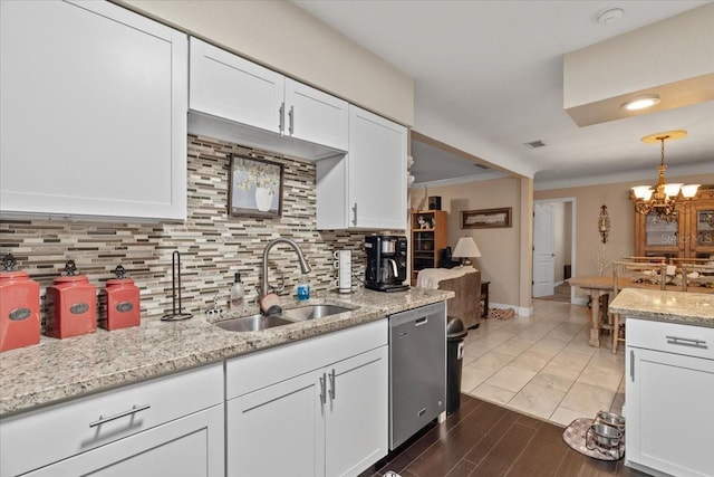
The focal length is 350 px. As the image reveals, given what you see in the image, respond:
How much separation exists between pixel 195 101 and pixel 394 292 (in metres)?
1.63

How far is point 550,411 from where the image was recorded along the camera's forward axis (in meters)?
2.56

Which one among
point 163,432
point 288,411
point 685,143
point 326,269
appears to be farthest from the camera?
point 685,143

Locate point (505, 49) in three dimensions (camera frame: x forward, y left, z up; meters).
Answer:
(2.31, -0.99, 1.25)

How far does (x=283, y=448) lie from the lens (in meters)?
1.42

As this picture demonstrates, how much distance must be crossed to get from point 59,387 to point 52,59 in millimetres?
1034

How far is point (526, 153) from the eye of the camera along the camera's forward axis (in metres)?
4.95

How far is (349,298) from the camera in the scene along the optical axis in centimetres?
217

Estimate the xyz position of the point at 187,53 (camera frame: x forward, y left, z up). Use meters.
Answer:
(1.48, 0.72, 0.79)

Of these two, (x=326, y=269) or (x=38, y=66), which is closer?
(x=38, y=66)

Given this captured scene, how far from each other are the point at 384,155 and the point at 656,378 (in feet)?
6.52

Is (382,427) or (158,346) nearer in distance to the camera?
(158,346)

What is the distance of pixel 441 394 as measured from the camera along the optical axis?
230 cm

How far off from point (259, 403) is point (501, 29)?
7.82 feet

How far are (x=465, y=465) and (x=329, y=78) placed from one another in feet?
7.75

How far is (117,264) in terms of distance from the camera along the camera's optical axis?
1.52 metres

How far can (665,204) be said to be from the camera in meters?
4.21

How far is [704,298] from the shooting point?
213 centimetres

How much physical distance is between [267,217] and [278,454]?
48.2 inches

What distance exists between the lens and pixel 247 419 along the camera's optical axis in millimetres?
1297

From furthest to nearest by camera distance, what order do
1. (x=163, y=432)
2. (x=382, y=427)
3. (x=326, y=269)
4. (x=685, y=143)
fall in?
(x=685, y=143), (x=326, y=269), (x=382, y=427), (x=163, y=432)

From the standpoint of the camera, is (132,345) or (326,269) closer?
(132,345)

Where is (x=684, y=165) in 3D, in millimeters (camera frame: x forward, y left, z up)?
(5746, -5396, 1195)
